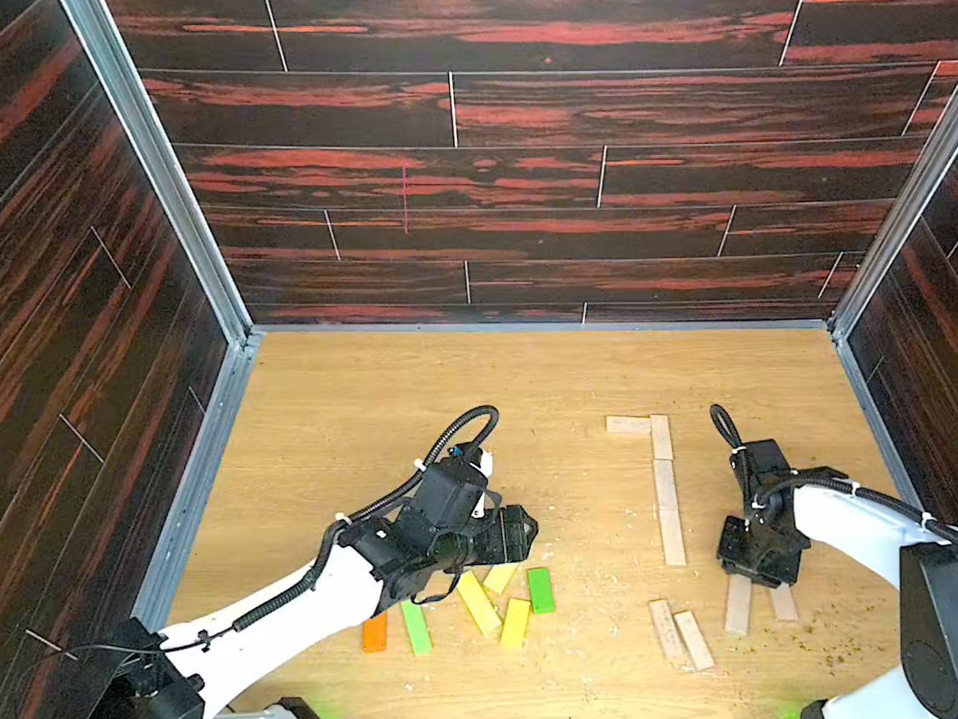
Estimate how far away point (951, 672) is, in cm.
45.2
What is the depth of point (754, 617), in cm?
85.7
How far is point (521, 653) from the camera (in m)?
0.842
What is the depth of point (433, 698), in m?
0.810
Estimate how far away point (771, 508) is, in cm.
68.6
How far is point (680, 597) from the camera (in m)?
0.895
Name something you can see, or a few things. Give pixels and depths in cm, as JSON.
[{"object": "natural wood block lying crosswise", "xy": [616, 424], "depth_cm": 106.0}, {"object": "natural wood block", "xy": [668, 499], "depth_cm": 98.1}, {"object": "small yellow block", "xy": [514, 629], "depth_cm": 85.1}, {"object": "short green block", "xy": [541, 578], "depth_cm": 90.0}]
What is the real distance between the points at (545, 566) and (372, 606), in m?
0.393
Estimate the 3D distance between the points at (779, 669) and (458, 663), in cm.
42.4
